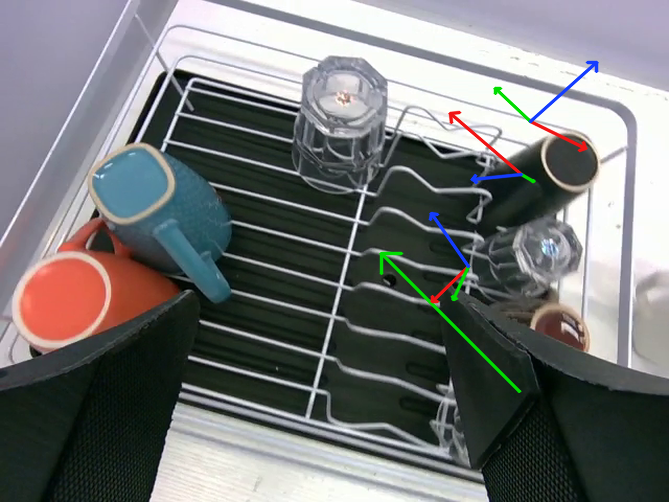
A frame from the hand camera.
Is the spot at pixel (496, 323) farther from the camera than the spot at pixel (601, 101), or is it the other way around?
the spot at pixel (601, 101)

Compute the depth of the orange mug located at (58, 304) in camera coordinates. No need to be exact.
0.23 m

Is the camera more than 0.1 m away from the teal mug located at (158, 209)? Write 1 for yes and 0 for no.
1

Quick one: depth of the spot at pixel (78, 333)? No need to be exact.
0.23 m

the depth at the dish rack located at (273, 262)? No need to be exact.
0.36 m

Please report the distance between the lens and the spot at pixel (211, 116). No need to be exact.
0.40 m

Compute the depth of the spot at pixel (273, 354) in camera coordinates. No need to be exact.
0.34 m

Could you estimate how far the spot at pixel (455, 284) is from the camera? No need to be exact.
0.39 m

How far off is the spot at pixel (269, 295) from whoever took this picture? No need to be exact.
0.35 m

